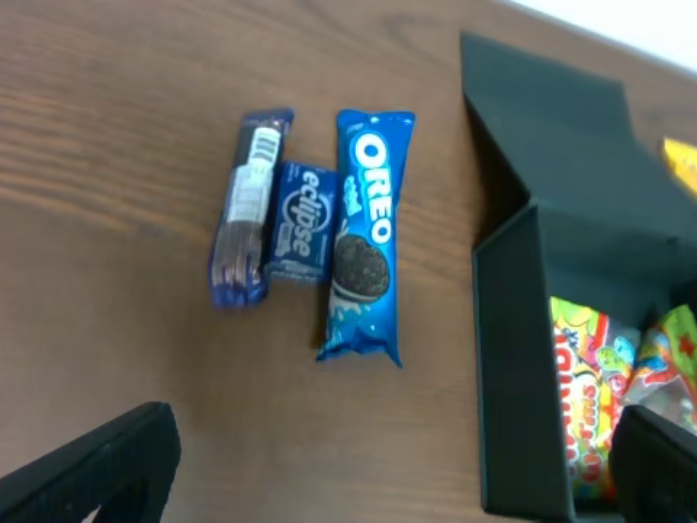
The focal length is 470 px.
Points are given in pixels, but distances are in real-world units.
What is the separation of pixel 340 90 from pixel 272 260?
0.172 m

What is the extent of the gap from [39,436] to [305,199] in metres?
0.191

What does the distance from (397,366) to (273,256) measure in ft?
0.352

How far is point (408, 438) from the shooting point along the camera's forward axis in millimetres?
293

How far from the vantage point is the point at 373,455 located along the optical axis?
0.932ft

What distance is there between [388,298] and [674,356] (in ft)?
0.774

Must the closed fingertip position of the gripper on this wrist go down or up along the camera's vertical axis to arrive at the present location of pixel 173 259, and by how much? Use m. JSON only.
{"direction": "up", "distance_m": 0.035}

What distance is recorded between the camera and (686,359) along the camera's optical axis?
0.336m

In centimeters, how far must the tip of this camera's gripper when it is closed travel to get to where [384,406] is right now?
21.1

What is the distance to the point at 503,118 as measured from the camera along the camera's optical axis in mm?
396

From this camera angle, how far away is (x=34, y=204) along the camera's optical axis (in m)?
0.290

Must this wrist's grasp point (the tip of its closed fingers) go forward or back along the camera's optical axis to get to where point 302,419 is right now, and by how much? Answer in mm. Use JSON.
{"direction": "forward", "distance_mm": 187}

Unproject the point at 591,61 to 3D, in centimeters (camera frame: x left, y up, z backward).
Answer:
(-27.1, 22.3, -49.9)

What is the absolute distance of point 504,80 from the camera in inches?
17.44

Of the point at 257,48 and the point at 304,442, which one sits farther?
the point at 257,48

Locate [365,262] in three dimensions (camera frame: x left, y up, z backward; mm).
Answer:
(-11, 0, -286)

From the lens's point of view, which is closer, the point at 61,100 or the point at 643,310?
the point at 61,100

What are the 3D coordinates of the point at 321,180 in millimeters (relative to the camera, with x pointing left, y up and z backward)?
(17, 54, -322)

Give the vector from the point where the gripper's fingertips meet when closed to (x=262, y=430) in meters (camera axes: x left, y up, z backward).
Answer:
(0.056, -0.063, -0.179)

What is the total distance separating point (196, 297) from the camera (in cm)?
29.4

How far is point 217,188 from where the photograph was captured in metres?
0.324

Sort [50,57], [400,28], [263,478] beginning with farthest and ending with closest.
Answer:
[400,28] → [50,57] → [263,478]

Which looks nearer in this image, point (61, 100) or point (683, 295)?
point (61, 100)

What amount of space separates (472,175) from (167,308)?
0.254m

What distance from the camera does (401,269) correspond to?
33.8 cm

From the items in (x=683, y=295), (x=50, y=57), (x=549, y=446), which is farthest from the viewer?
(x=683, y=295)

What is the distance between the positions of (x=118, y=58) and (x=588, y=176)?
35.5cm
